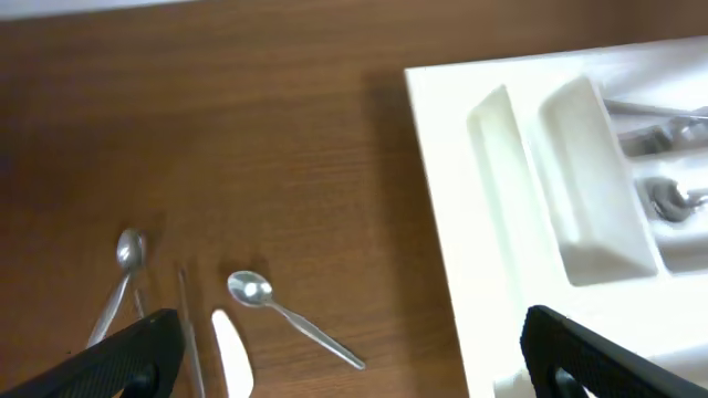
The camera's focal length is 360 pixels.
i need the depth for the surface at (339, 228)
About 0.347 meters
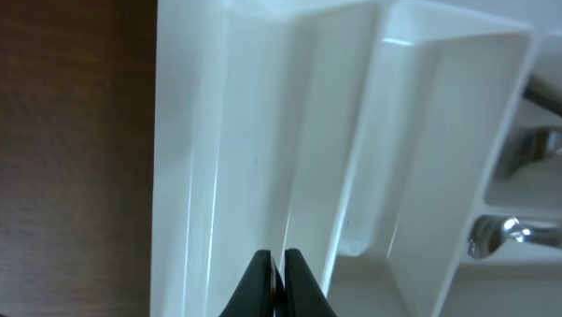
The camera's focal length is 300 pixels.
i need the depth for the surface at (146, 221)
About 0.190 meters
